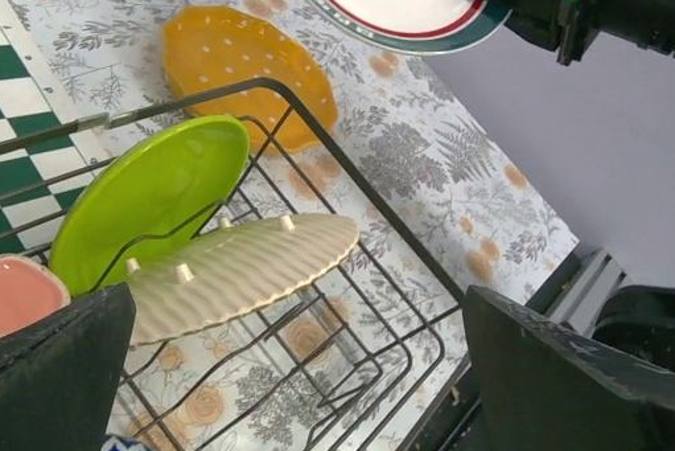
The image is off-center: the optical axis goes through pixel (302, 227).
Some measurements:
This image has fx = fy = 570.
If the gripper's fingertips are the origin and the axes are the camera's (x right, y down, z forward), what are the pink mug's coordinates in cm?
(-12.7, 1.1, 9.9)
